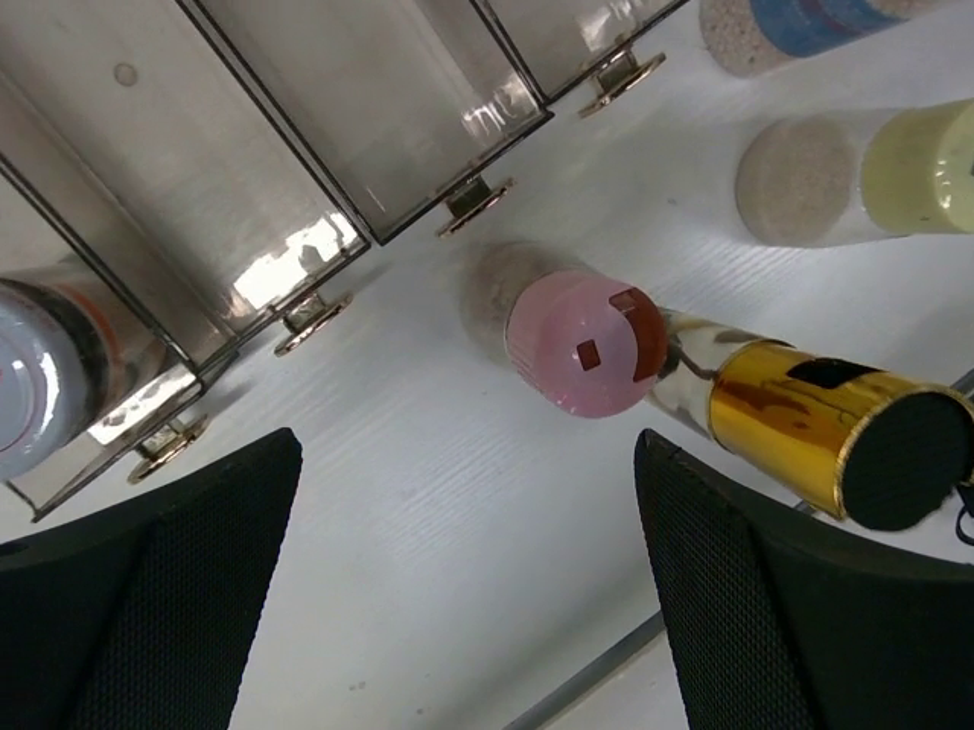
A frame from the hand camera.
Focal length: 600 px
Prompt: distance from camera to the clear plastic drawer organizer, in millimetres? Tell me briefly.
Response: About 255 mm.

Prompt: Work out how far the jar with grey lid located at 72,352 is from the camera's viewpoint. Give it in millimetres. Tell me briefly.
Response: It's about 180 mm away.

